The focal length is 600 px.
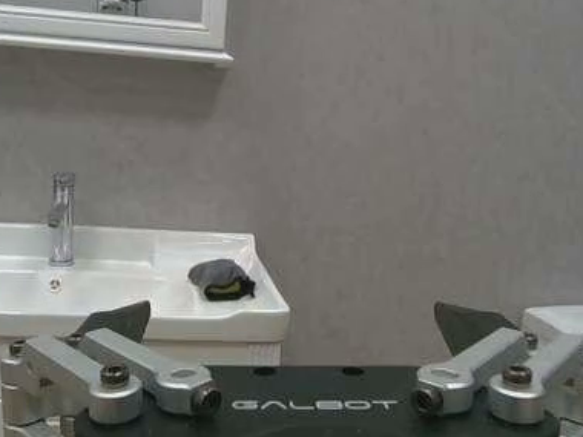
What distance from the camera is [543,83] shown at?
1401 millimetres

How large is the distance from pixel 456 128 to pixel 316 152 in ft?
1.087

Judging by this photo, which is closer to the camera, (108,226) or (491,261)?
(108,226)

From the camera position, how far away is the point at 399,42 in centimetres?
132.1

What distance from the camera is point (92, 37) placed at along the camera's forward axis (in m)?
1.097

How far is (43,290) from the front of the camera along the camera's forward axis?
1.139 meters

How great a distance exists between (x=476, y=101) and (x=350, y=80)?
11.91 inches

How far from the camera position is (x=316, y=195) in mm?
1343

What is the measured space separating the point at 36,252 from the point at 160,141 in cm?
34.2

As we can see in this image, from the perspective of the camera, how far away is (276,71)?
128.0 cm

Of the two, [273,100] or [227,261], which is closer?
[227,261]

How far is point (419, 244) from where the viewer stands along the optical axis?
1.407 m

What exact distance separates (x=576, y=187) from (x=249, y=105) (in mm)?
809

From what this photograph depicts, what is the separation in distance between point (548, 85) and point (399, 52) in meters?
0.372

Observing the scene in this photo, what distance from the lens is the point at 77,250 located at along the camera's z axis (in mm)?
1237

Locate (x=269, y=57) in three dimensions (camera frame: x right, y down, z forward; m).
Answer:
(-0.049, -0.348, 1.271)

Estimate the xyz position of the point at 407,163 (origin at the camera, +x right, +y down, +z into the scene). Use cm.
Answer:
(26.1, -12.7, 137.0)

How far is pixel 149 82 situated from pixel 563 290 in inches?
42.98

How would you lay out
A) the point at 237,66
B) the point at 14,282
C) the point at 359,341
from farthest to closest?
the point at 359,341 → the point at 237,66 → the point at 14,282

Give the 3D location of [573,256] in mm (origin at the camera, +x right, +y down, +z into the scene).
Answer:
(677, 91, 1483)

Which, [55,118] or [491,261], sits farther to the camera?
[491,261]

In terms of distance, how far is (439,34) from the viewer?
133.5 centimetres

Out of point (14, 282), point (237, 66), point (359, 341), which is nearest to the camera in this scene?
point (14, 282)
